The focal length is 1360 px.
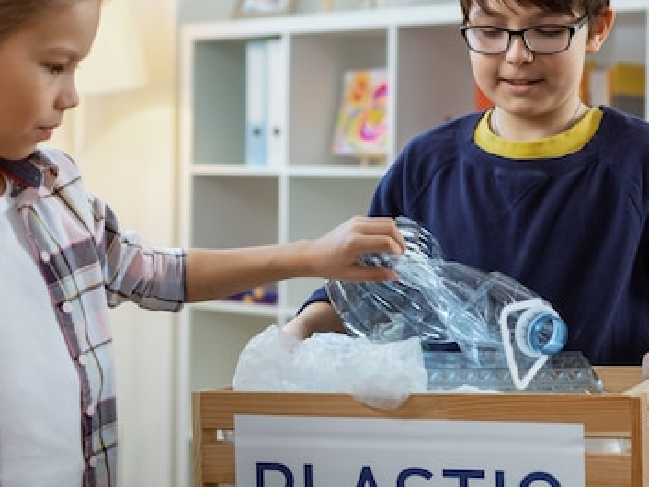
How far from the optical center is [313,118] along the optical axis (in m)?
3.51

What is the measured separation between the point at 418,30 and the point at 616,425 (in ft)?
7.09

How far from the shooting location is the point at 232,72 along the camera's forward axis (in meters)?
3.73

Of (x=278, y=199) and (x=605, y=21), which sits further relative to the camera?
(x=278, y=199)

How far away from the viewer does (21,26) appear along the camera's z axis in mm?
1160

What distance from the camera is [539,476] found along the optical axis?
3.79ft

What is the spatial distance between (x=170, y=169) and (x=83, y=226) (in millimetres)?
2428

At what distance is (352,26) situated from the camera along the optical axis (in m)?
3.25

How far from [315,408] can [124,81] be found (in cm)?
240

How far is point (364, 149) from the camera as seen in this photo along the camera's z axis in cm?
335

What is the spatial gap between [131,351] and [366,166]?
893 millimetres

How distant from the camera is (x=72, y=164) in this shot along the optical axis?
1340mm

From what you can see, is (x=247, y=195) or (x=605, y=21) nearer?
(x=605, y=21)

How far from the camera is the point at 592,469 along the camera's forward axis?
1.14 m

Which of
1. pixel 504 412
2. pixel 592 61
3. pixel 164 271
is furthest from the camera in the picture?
pixel 592 61

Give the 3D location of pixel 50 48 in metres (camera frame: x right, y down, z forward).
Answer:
(-0.24, -0.17, 1.17)

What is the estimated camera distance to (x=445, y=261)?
1.44 metres

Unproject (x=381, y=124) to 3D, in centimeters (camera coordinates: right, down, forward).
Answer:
(14, -29, 333)

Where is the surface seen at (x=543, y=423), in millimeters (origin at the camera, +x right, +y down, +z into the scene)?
(182, 150, 1151)

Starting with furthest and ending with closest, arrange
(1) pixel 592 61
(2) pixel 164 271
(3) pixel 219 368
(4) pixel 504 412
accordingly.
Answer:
(3) pixel 219 368 → (1) pixel 592 61 → (2) pixel 164 271 → (4) pixel 504 412

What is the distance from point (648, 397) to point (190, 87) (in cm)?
261

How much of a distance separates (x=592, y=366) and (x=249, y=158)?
227 centimetres

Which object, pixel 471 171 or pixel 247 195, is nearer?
pixel 471 171
